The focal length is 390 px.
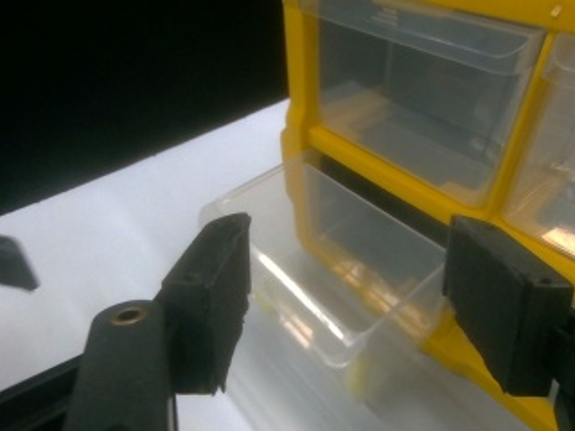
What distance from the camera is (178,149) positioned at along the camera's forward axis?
18.27 inches

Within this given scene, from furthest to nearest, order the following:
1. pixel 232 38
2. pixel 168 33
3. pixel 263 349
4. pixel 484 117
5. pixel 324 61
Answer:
pixel 232 38
pixel 168 33
pixel 263 349
pixel 324 61
pixel 484 117

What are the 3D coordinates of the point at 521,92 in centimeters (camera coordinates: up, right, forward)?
(4.8, 9.1, 14.5)

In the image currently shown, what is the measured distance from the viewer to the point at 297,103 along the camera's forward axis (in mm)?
241

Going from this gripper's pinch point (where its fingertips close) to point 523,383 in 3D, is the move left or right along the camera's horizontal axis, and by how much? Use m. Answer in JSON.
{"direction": "right", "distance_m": 0.029}

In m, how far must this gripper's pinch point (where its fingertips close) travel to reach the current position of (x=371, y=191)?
0.128

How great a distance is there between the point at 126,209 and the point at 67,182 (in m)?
0.090

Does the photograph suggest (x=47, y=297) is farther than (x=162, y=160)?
No

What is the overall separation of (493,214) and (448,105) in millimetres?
56

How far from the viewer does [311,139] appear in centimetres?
25.0

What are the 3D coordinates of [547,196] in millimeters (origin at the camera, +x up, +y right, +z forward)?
(8, 110, 158)

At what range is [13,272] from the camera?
0.171 m

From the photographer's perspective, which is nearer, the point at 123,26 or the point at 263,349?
the point at 263,349

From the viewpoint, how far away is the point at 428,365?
0.817 feet

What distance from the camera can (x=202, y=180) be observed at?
16.47 inches

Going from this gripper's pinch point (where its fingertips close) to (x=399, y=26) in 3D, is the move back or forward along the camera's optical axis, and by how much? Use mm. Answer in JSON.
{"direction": "forward", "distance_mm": 43}

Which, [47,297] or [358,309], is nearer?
[358,309]

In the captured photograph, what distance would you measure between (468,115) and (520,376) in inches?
5.25

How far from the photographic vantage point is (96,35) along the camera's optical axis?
1.256 ft

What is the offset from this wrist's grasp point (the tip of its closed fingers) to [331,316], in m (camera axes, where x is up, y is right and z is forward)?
(-0.036, 0.003, 0.051)

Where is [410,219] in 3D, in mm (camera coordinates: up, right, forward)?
(-3, 69, 214)

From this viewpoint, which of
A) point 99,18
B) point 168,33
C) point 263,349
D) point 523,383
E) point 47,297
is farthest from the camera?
point 168,33

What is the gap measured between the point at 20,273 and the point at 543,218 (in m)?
0.225

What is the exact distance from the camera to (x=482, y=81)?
0.161 metres

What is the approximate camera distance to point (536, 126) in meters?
0.145

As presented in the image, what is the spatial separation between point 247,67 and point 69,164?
0.236 m

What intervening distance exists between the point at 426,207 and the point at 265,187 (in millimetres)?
98
